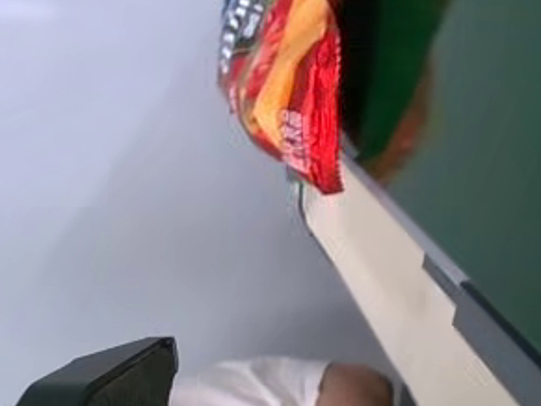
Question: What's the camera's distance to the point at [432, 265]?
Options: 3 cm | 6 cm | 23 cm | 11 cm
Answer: 23 cm

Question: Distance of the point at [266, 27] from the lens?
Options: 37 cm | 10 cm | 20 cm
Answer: 37 cm

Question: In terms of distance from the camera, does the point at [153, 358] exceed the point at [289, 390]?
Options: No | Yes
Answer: No

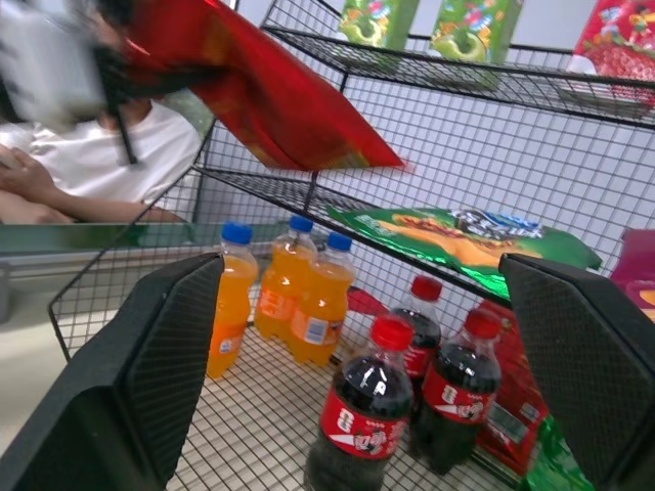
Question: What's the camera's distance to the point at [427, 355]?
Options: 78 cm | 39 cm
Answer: 39 cm

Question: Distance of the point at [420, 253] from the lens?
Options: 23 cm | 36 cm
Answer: 23 cm

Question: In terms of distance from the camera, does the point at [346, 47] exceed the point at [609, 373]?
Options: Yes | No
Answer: Yes

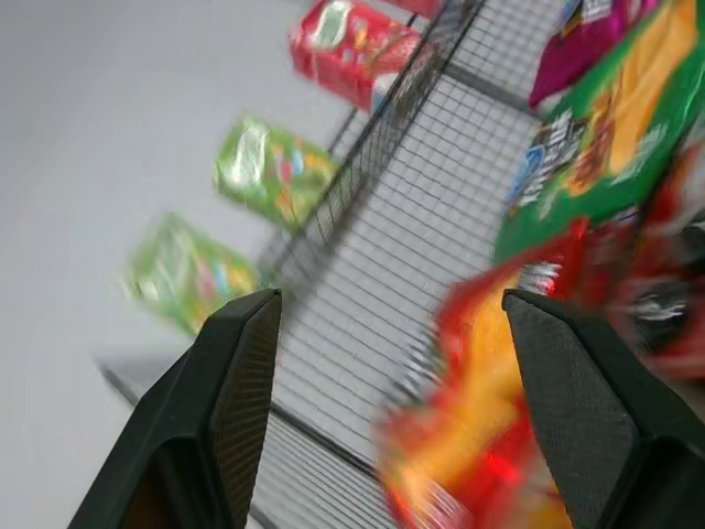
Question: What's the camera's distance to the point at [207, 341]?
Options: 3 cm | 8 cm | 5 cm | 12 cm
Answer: 8 cm

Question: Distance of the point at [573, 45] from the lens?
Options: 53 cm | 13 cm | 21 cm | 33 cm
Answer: 33 cm

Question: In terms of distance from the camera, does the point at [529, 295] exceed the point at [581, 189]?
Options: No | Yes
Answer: No

